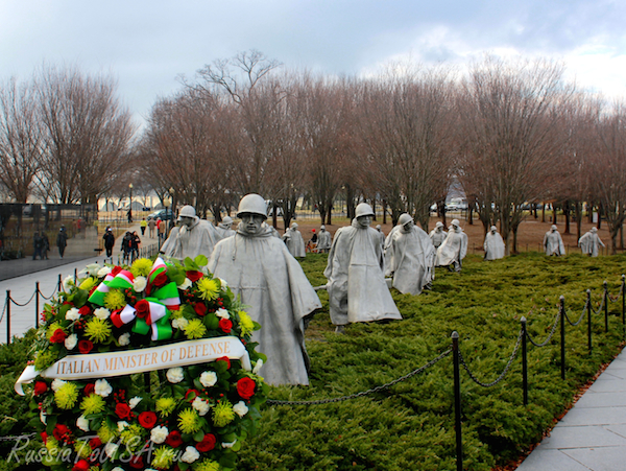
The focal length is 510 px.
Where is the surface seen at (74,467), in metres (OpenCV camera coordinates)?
(-1.32, 1.28, 2.81)

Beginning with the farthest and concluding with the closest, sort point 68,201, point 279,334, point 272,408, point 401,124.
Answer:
point 68,201 → point 401,124 → point 279,334 → point 272,408

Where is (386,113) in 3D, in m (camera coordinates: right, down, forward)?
(3.45, -5.73, 23.77)

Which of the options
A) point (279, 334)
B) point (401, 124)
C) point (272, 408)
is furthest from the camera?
point (401, 124)

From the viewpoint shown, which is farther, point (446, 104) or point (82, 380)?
point (446, 104)

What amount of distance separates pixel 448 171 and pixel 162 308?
2500 cm

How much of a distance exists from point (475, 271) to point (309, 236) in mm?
19585

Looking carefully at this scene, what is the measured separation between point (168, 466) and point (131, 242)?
2162cm

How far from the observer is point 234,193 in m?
27.9

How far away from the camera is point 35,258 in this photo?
62.8ft

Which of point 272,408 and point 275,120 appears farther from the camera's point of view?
point 275,120

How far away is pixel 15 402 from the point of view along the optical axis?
489 cm

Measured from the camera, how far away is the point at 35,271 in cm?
1902

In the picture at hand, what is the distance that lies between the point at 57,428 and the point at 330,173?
29688 mm

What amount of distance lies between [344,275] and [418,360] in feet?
9.18

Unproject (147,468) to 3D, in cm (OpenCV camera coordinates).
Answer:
(-91, 128, 278)

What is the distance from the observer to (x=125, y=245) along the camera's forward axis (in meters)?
23.3

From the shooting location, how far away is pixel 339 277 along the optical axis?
8914 millimetres

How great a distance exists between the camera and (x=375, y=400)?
17.6 feet

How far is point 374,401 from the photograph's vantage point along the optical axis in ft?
17.3

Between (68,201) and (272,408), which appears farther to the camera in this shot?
(68,201)

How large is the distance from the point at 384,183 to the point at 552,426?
66.8 ft

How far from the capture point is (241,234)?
5609 mm
